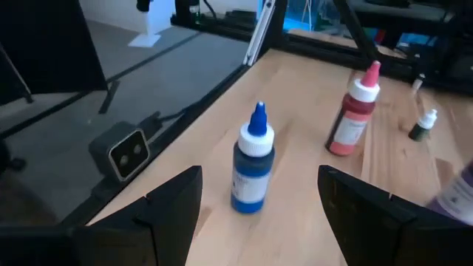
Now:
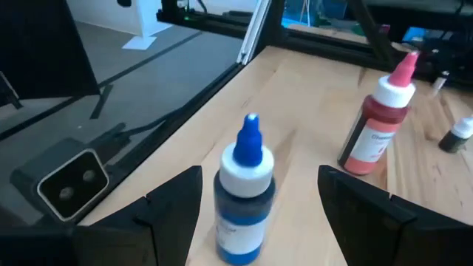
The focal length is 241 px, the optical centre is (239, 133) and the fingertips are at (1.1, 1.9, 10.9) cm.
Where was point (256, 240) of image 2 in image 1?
[260, 193]
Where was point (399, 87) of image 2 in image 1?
[368, 87]
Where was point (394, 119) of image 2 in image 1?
[365, 111]
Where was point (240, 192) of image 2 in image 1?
[251, 152]
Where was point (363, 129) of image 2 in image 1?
[342, 119]
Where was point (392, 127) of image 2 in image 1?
[364, 117]
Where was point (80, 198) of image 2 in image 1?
[132, 164]
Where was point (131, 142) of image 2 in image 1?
[162, 128]
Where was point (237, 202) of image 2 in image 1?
[249, 160]
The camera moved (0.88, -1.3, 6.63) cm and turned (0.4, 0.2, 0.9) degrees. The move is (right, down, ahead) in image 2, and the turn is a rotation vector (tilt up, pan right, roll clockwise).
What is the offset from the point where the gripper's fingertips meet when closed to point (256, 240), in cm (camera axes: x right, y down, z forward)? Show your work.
In image 1: (260, 193)
Lens distortion: small
Corrected for the turn = (260, 193) rotated by (-0.4, -0.2, -0.9) degrees = (260, 194)
Shift in y = 194 − 240 = -46 px
Pixels from centre = 194 − 133 = 61 px
Depth = (focal length × move down − pixels from centre × move ahead) ÷ shift = (241 × (-1.3) − 61 × 6.63) ÷ (-46) = (-313.3 − 404.43) ÷ (-46) = -717.73 ÷ (-46) = 15.6 cm
Right of the camera = (x − centre x) × depth ÷ focal length = (256 − 239) × 15.6 ÷ 241 = 1.1 cm
Down from the camera = (y − centre y) × depth ÷ focal length = (240 − 133) × 15.6 ÷ 241 = 6.9 cm
From the fingertips = (right, down, depth) − fingertips = (1.1, 6.9, 15.6) − (1.1, 1.9, 10.9) = (0.0, 5.0, 4.7) cm
Between the fingers? no
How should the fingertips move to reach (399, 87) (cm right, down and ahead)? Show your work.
In image 1: (368, 87)
Lens distortion: small
Corrected for the turn = (368, 87) rotated by (-0.4, -0.2, -0.9) degrees = (366, 87)
Shift in x = 366 − 399 = -33 px
Pixels from centre = 366 − 239 = 127 px
Depth = (focal length × move right − pixels from centre × move ahead) ÷ shift = (241 × 0.88 − 127 × 6.63) ÷ (-33) = (212.08 − 842.01) ÷ (-33) = -629.93 ÷ (-33) = 19.1 cm
Right of the camera = (x − centre x) × depth ÷ focal length = (399 − 239) × 19.1 ÷ 241 = 12.7 cm
Down from the camera = (y − centre y) × depth ÷ focal length = (87 − 133) × 19.1 ÷ 241 = -3.6 cm
From the fingertips = (right, down, depth) − fingertips = (12.7, -3.6, 19.1) − (1.1, 1.9, 10.9) = (11.6, -5.5, 8.2) cm
Between the fingers? no
